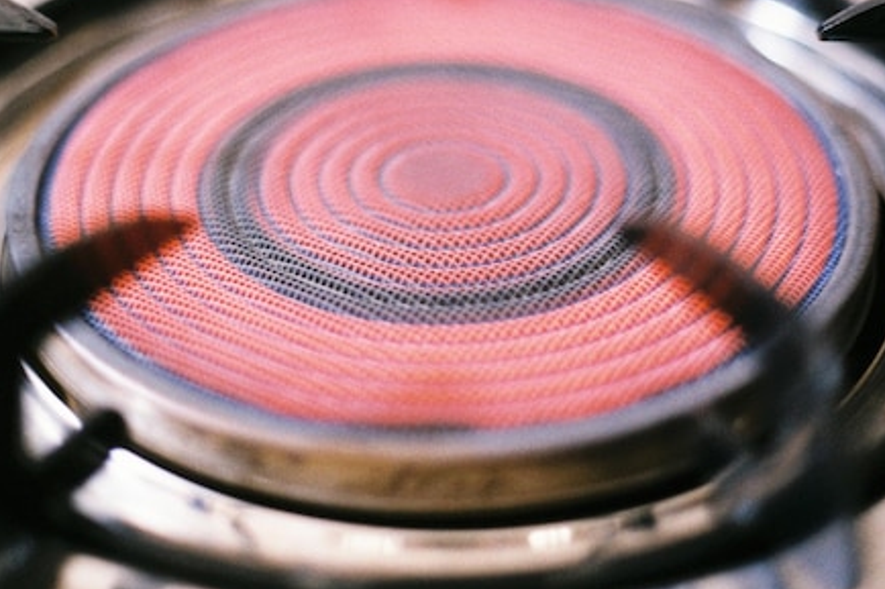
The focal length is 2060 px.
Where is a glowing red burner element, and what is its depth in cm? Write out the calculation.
Location: (445, 200)
Edges: (41, 212), (843, 194)
Apparent span = sqrt((843 - 41)^2 + (212 - 194)^2) = 802 px
True span ≈ 14.0 cm
Distance = focal length * true span / apparent span = 2060 * 14.0 / 802 = 36.0 cm
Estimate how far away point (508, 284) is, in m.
0.333
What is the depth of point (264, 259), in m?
0.342
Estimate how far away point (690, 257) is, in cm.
33.6
